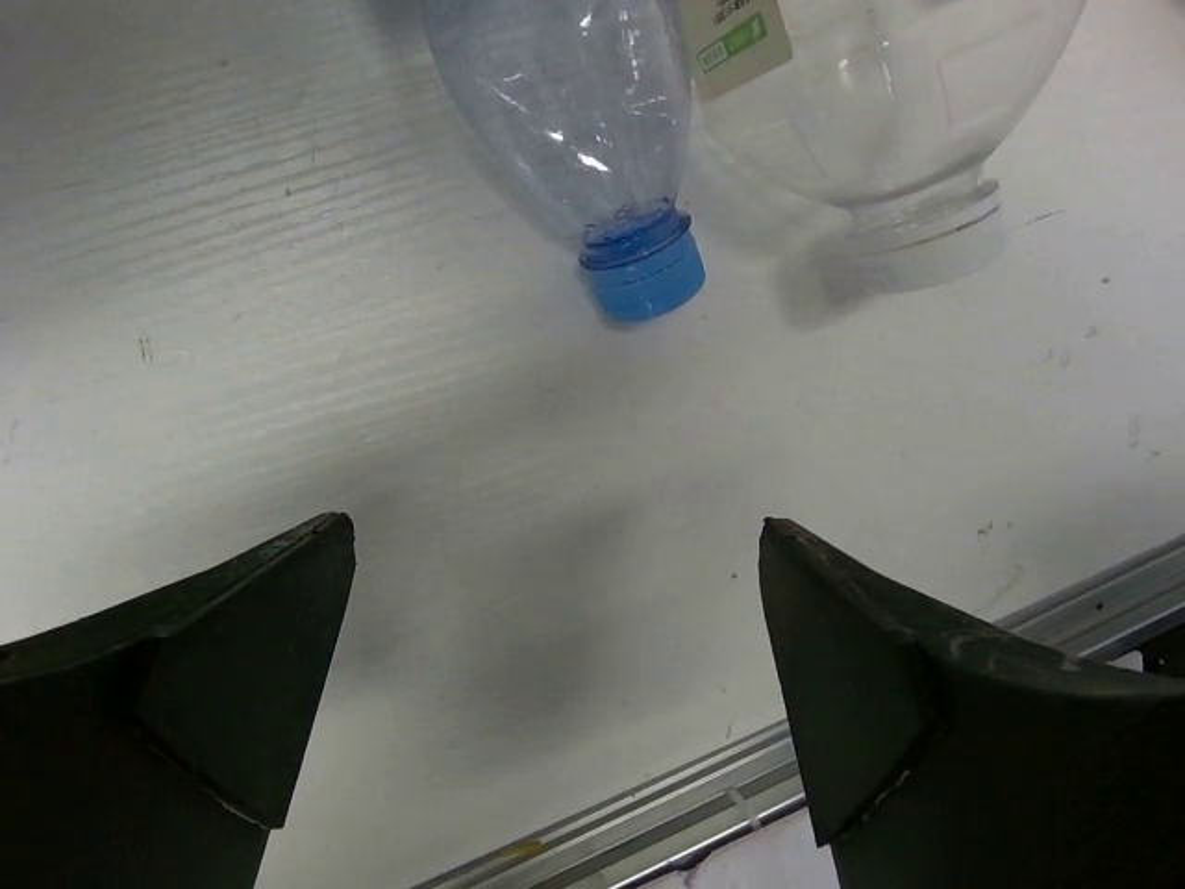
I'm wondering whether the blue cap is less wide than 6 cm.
Yep.
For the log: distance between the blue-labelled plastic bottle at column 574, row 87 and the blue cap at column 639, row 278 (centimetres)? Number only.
5.8
